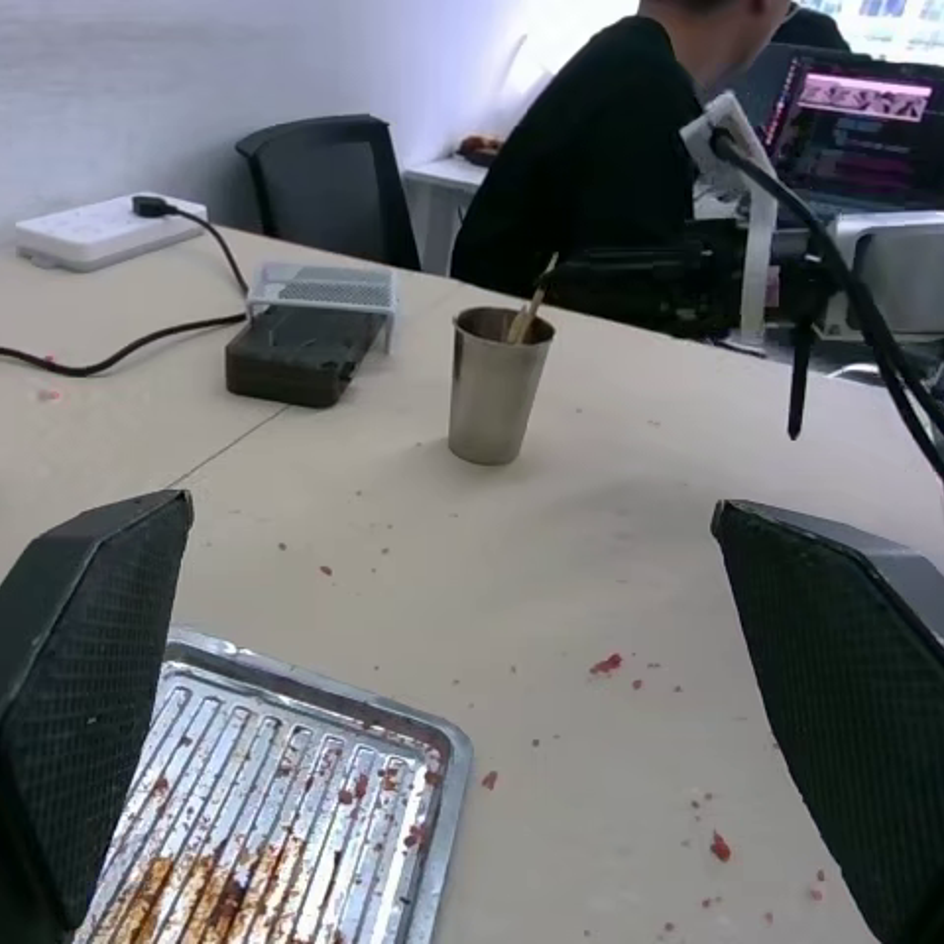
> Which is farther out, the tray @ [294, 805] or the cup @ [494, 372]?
The cup is the more distant one.
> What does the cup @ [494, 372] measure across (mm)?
50 mm, roughly.
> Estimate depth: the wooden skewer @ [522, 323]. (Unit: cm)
Around 47.4 cm.
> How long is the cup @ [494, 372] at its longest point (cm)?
10.1 cm.
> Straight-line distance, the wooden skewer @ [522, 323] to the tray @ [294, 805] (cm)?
About 31.4 cm.
